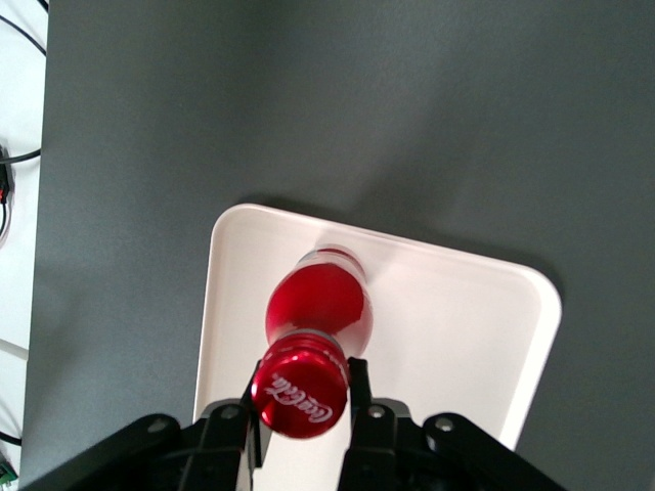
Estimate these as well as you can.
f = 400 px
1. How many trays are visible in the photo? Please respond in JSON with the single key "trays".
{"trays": 1}
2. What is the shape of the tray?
The tray appears to be rectangular with rounded corners.
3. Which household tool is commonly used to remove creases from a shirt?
A clothes iron
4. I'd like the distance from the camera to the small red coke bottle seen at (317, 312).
16.6cm
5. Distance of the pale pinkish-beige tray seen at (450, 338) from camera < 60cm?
yes
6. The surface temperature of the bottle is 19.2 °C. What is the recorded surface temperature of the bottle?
The recorded surface temperature of the bottle is 19.2 °C.
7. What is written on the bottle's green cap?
The cap is red rather than green, and it bears the Coca-Cola name in white script.
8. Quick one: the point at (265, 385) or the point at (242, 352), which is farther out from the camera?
the point at (242, 352)
